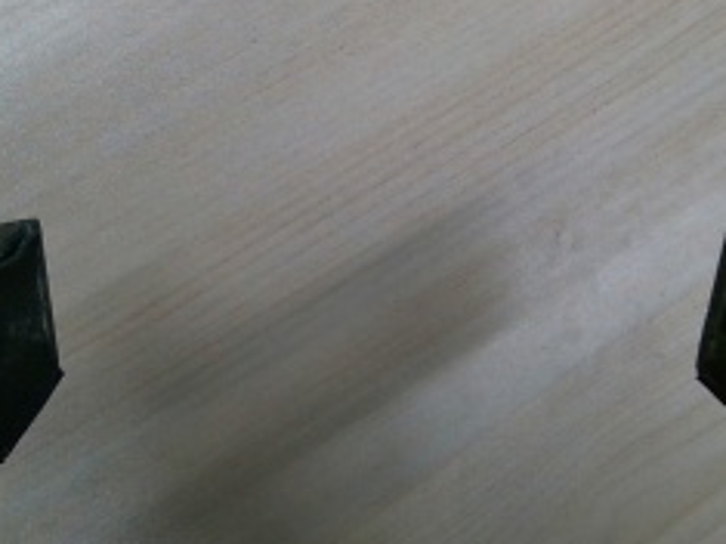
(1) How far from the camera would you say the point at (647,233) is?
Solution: 133 mm.
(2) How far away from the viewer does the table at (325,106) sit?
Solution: 118 mm.
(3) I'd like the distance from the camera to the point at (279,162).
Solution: 117 mm.
